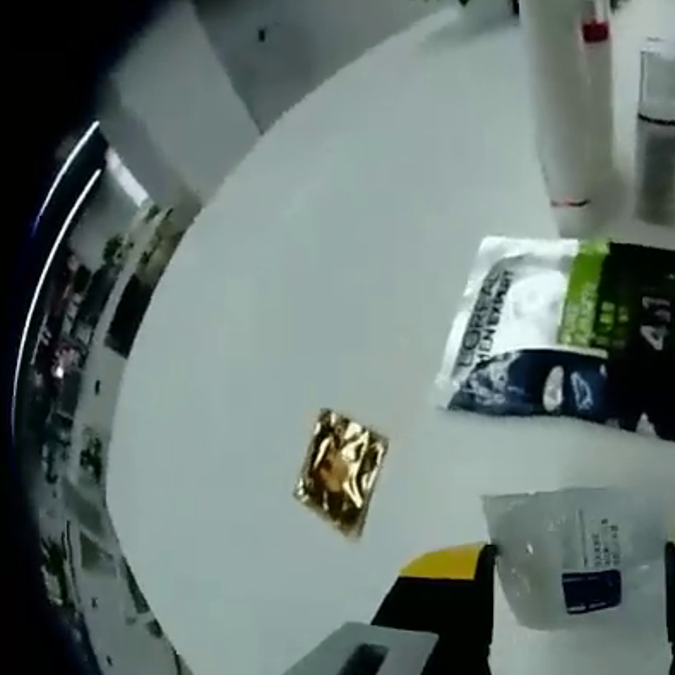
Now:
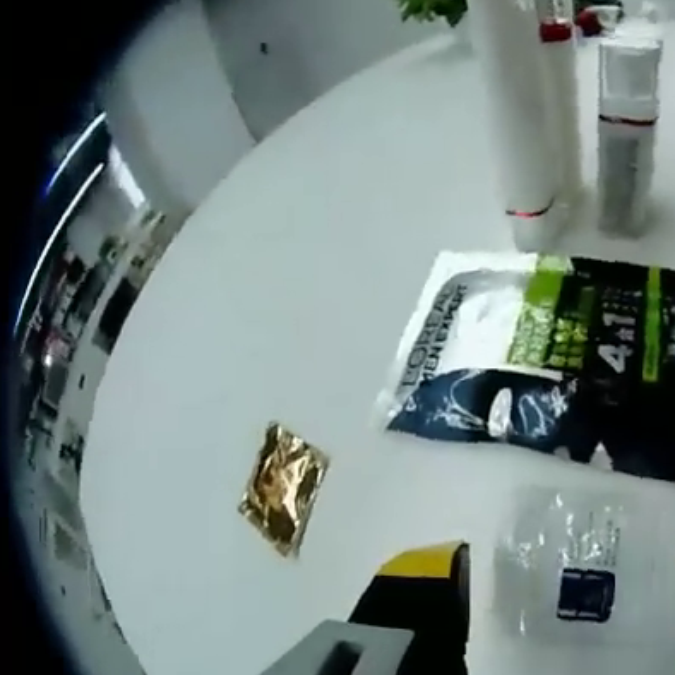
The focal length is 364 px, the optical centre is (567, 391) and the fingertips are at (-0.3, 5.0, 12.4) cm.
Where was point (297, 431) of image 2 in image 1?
[352, 416]
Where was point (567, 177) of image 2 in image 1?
[606, 166]
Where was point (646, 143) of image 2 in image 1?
out of view
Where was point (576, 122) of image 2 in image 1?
[612, 111]
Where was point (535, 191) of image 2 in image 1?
[578, 183]
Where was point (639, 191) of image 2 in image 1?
out of view
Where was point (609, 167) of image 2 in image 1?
[647, 162]
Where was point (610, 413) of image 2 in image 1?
[652, 387]
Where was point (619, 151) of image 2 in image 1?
[657, 148]
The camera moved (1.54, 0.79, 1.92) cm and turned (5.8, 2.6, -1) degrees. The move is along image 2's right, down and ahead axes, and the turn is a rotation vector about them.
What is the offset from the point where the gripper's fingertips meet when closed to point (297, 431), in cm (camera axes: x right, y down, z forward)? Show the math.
Same point in image 1: (352, 416)
Lens distortion: too large to triangulate
Estimated depth ≈ 16.7 cm
Right of the camera ≈ -15.7 cm
Down from the camera ≈ 2.3 cm
From the fingertips = (right, down, depth) - fingertips = (-15.7, 2.3, 16.7) - (-0.3, 5.0, 12.4) = (-15.4, -2.7, 4.3) cm
Between the fingers? no
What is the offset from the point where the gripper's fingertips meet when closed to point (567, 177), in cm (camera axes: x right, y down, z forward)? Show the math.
Same point in image 1: (606, 166)
Lens distortion: too large to triangulate
Estimated depth ≈ 18.8 cm
Right of the camera ≈ 0.0 cm
Down from the camera ≈ -12.7 cm
From the fingertips = (right, down, depth) - fingertips = (0.0, -12.7, 18.8) - (-0.3, 5.0, 12.4) = (0.3, -17.7, 6.4) cm
Between the fingers? no
